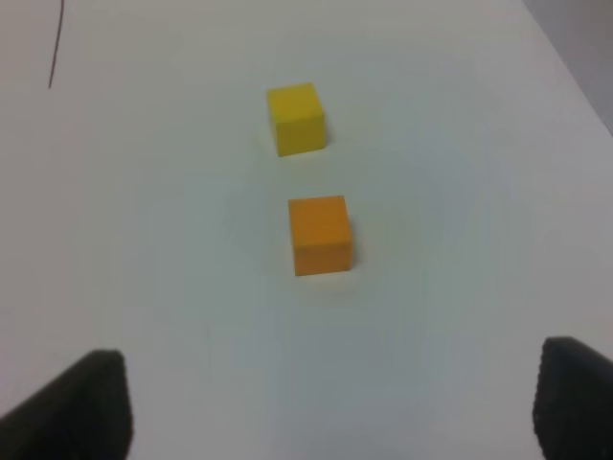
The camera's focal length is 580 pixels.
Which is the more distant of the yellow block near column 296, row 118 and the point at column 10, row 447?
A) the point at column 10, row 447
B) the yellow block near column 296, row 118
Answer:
B) the yellow block near column 296, row 118
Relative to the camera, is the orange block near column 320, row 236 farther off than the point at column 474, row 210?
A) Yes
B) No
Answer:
B) No
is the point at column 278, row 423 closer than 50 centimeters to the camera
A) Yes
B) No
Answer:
A) Yes
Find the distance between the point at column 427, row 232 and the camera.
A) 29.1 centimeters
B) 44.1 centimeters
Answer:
B) 44.1 centimeters
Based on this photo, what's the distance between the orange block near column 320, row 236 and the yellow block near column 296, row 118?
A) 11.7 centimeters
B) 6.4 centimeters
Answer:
A) 11.7 centimeters
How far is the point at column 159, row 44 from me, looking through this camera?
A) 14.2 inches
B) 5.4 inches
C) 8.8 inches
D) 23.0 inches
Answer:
D) 23.0 inches
